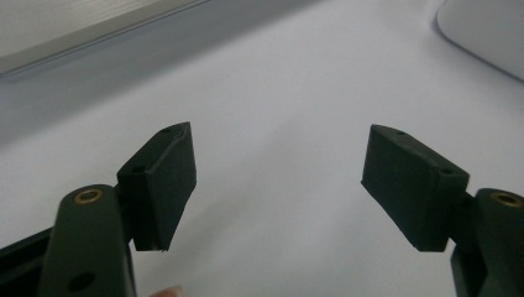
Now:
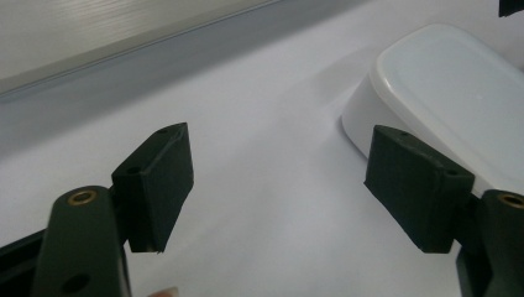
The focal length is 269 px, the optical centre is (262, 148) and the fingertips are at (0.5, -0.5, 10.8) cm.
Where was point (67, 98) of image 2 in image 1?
[75, 77]
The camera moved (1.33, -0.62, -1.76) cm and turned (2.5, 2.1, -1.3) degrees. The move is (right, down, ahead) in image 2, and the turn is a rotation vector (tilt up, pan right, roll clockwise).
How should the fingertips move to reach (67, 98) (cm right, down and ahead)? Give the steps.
Same point in image 1: (75, 77)
Lens distortion: small
Without the rotation = (75, 77) rotated by (-2.5, -2.1, 1.3) degrees = (64, 83)
Shift in y = 83 - 98 = -15 px
Pixels from centre = 83 - 148 = -65 px
Depth = (focal length * move down - pixels from centre * move ahead) / shift = (269 * (-0.62) - (-65) * (-1.76)) / (-15) = (-166.78 - 114.4) / (-15) = -281.18 / (-15) = 18.7 cm
Right of the camera = (x - centre x) * depth / focal length = (67 - 262) * 18.7 / 269 = -13.6 cm
Down from the camera = (y - centre y) * depth / focal length = (98 - 148) * 18.7 / 269 = -3.5 cm
Offset = (right, down, depth) - fingertips = (-13.6, -3.5, 18.7) - (0.5, -0.5, 10.8) = (-14.1, -3.0, 7.9) cm
Between the fingers? no
